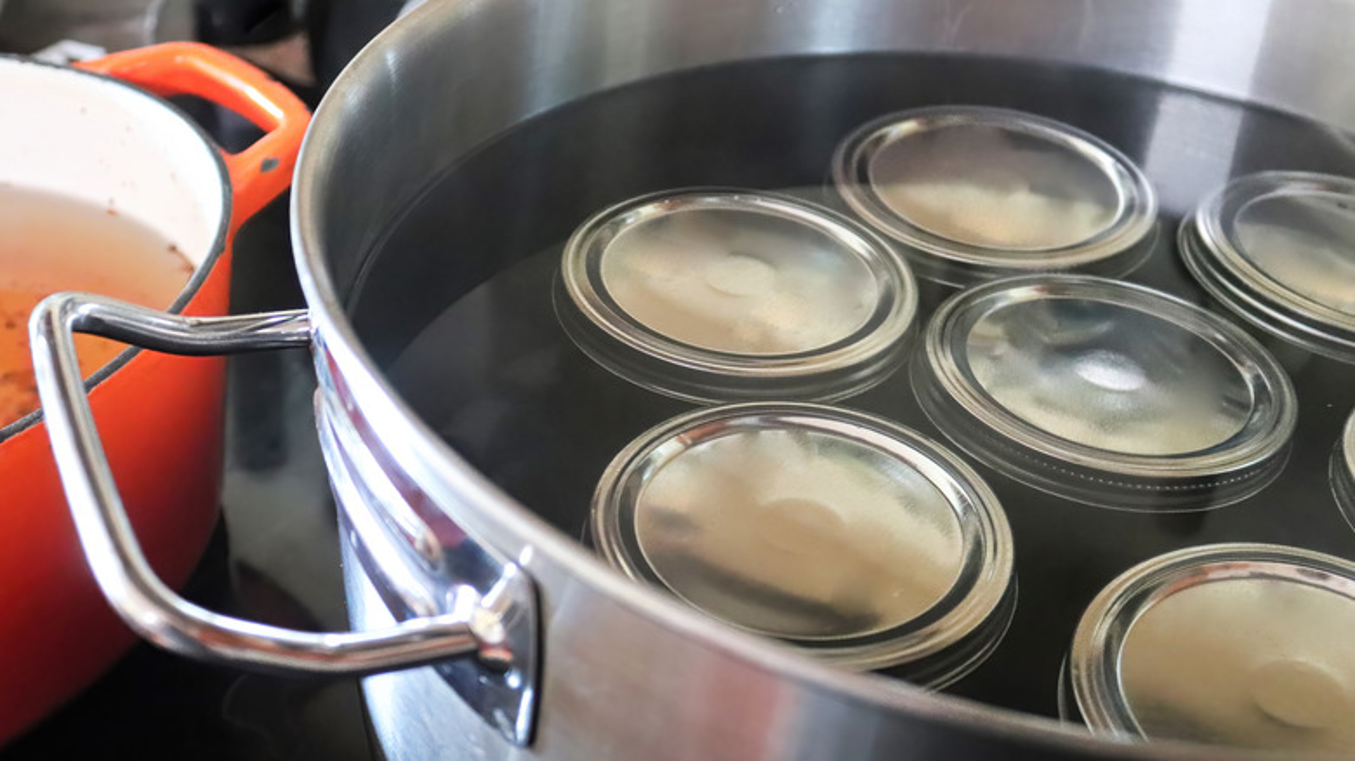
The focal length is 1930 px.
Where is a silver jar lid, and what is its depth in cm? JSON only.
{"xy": [812, 529], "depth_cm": 34.8}
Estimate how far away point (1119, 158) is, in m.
0.441
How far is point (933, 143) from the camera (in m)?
0.444
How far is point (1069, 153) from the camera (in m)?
0.445
